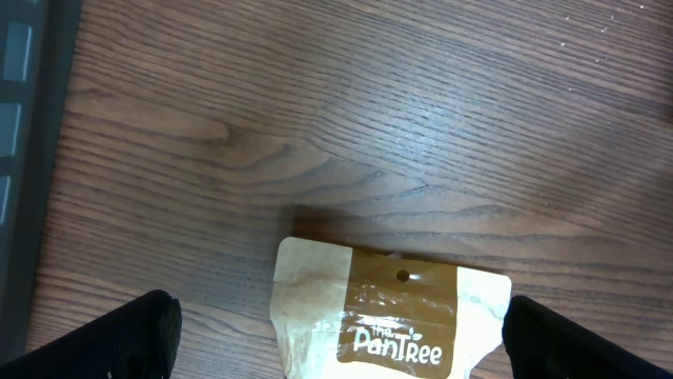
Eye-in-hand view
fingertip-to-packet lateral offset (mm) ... 25 right
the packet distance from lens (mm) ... 195
